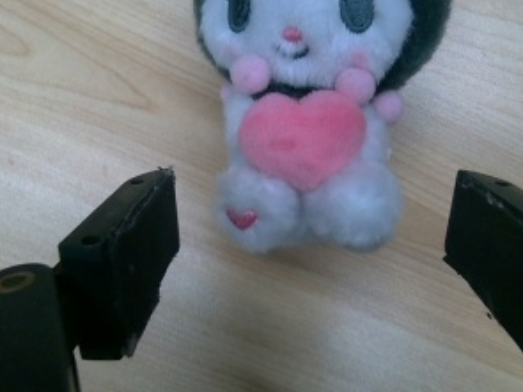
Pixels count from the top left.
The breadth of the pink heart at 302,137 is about 2.6 centimeters.
